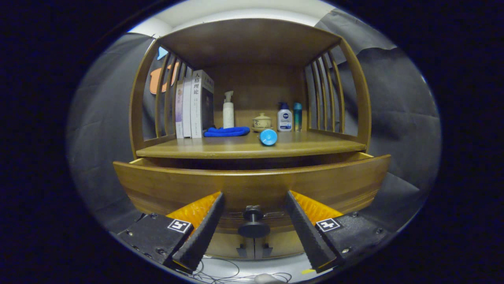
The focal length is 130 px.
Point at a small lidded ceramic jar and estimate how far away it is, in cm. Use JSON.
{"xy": [262, 121], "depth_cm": 46.1}
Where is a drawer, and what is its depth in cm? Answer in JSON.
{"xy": [165, 185], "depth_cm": 13.5}
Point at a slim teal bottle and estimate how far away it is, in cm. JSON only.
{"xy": [297, 116], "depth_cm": 52.3}
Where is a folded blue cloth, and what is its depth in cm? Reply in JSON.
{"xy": [226, 131], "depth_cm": 40.5}
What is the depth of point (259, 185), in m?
0.139
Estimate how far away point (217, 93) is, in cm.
49.8
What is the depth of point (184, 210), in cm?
8.9
